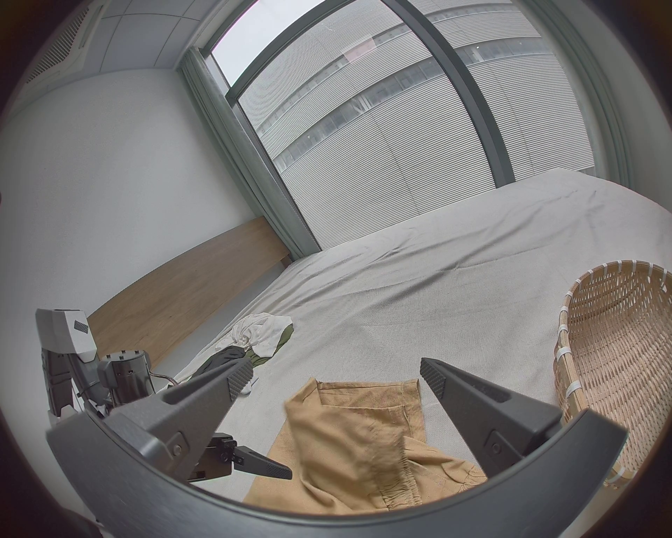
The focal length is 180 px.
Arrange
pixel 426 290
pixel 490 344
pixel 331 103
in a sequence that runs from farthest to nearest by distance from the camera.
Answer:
pixel 331 103 → pixel 426 290 → pixel 490 344

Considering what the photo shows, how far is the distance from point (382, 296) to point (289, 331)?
0.301 meters

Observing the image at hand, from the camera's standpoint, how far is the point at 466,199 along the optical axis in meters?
0.791

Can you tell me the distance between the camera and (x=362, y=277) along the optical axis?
2.015ft

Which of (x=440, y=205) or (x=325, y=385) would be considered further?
(x=440, y=205)

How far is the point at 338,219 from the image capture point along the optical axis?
1.311 metres

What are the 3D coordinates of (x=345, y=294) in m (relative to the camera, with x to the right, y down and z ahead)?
(0.034, 0.080, 0.568)

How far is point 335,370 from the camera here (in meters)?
0.324

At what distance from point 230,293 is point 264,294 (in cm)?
22.2

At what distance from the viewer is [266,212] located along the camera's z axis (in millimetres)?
1339

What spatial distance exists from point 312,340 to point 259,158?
1352mm

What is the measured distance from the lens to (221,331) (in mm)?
869

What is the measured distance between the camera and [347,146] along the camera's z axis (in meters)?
1.041

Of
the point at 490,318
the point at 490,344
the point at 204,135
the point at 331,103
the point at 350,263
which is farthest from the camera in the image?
the point at 204,135

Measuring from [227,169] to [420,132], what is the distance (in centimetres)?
147.7

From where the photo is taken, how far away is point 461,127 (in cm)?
73.5

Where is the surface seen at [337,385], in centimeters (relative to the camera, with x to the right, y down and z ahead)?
(0.3, 19.6, 27.5)

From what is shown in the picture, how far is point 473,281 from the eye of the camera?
0.323 metres

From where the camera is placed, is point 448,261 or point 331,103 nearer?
point 448,261

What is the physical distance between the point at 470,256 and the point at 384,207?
84.0 centimetres

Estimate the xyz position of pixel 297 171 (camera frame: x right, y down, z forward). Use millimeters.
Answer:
(-286, -743, 1260)

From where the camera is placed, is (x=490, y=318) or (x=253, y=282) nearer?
(x=490, y=318)

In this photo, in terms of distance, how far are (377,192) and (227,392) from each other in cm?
123.0
